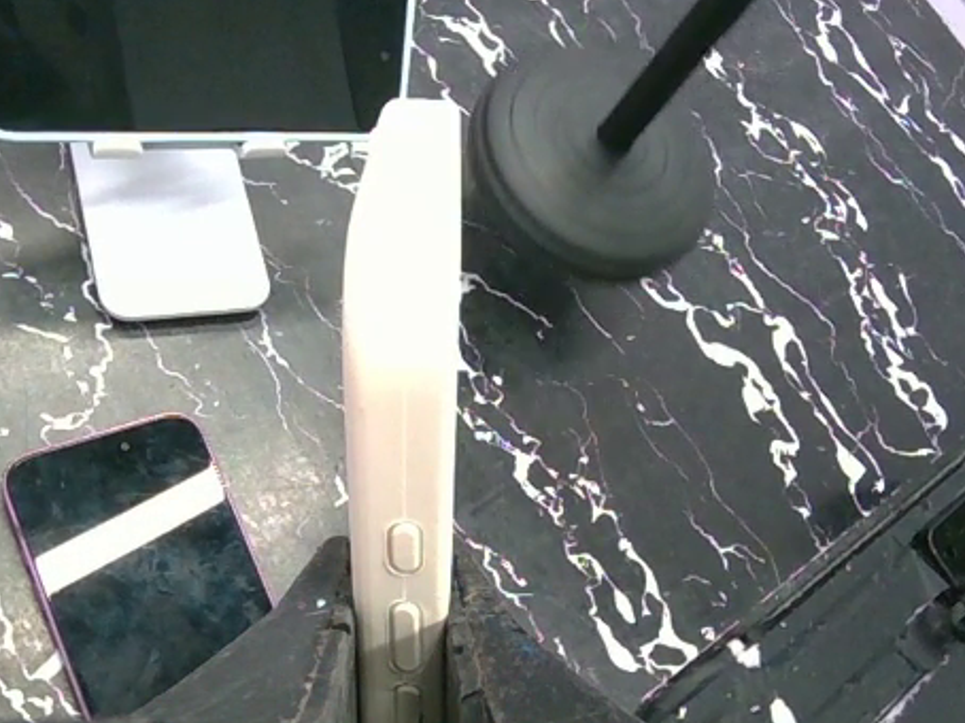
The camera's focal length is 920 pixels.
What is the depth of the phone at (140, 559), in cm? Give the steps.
Physical span ~ 7.1 cm
Edge pixels: (38, 600), (238, 521)
Span in pixels = sqrt((238 - 38)**2 + (600 - 521)**2) = 215 px
Distance = focal length * physical span / span in pixels = 920 * 7.1 / 215 = 30.4 cm
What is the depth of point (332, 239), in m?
0.40
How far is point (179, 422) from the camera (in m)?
0.34
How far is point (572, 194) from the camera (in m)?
0.38
